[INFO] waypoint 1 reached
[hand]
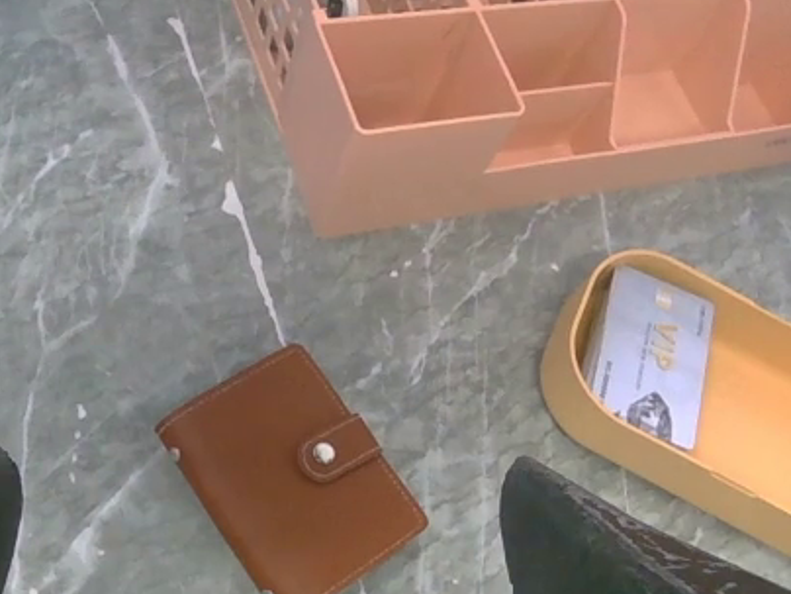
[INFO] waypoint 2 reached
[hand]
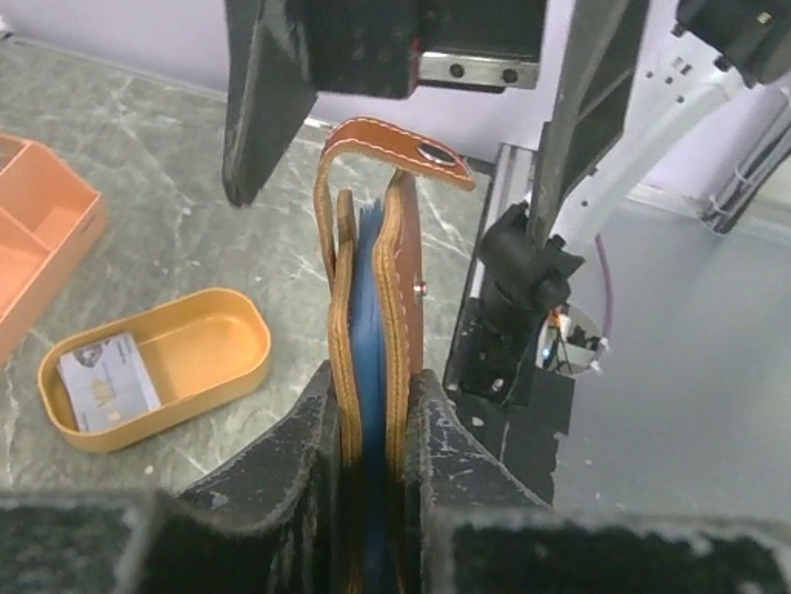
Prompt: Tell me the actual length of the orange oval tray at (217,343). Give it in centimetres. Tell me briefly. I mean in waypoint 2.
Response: Best guess, 19.5 centimetres.

